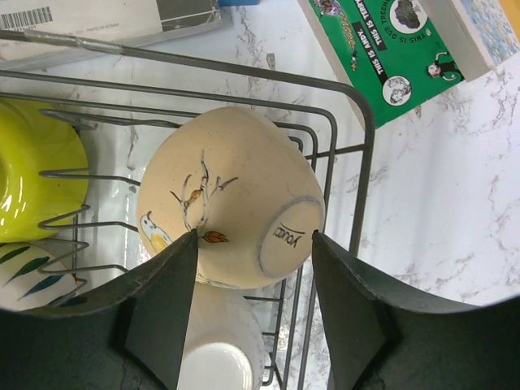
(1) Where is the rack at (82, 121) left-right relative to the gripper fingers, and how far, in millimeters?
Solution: I'd say 143 millimeters left.
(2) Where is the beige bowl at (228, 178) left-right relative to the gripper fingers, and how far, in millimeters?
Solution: I'd say 12 millimeters left.
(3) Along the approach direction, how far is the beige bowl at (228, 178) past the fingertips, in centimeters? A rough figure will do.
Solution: Around 2 centimeters forward.
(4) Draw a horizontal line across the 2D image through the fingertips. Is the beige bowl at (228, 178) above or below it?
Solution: In the 2D image, the beige bowl at (228, 178) is above the fingertips.
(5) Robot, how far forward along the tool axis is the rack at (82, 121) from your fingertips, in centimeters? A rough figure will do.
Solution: It's 14 centimeters.
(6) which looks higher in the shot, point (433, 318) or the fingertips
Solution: In the shot, the fingertips appear higher than point (433, 318).
